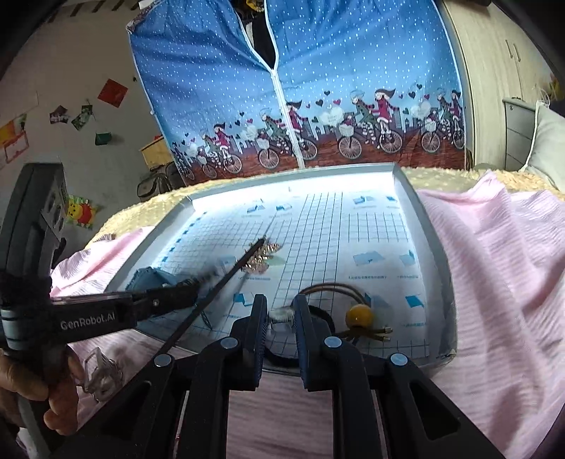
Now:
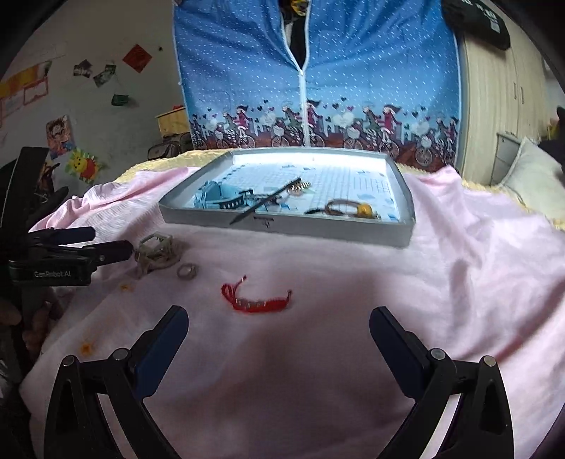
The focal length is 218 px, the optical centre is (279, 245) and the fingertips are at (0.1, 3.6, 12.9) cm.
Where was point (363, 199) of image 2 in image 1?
[363, 267]
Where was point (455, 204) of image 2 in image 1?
[510, 251]
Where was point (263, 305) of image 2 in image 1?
out of view
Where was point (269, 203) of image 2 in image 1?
[213, 304]
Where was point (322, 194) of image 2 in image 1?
[296, 264]
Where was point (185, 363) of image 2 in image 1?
out of view
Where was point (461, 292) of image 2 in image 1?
out of view
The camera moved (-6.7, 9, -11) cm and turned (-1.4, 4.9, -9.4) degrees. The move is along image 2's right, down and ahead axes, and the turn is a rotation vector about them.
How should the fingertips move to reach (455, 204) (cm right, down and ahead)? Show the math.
Same point in image 1: (510, 251)
Lens distortion: too large to triangulate
Depth by eye ~ 21.8 cm
Right of the camera ~ 23.7 cm
Down from the camera ~ -5.6 cm
Offset = (right, down, depth) - fingertips = (23.7, -5.6, 21.8) - (0.1, 3.6, 12.9) = (23.6, -9.2, 8.9) cm
Between the fingers? no
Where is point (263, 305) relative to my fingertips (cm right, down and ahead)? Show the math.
Same point in image 1: out of view, so can't triangulate
Depth by eye ~ 16.5 cm
Right of the camera = (x - centre x) * depth / focal length = (263 - 279) * 16.5 / 218 = -1.2 cm
Down from the camera = (y - centre y) * depth / focal length = (305 - 245) * 16.5 / 218 = 4.5 cm
Offset = (right, down, depth) - fingertips = (-1.2, 4.5, 16.5) - (0.1, 3.6, 12.9) = (-1.3, 0.9, 3.6) cm
Between the fingers? no
